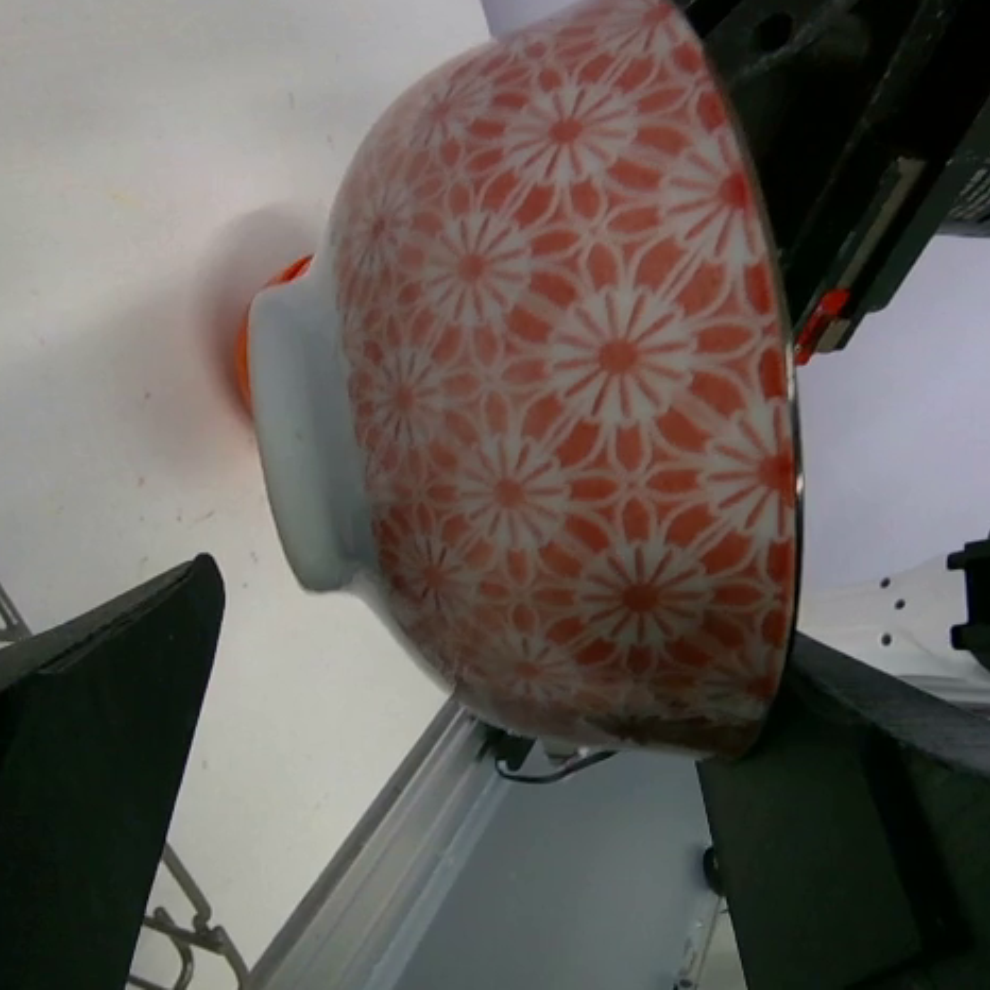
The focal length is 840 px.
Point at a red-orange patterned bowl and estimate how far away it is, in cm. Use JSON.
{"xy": [525, 417], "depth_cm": 8.3}
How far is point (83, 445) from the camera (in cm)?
37.5
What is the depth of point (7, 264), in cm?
35.2
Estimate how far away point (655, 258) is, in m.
0.078
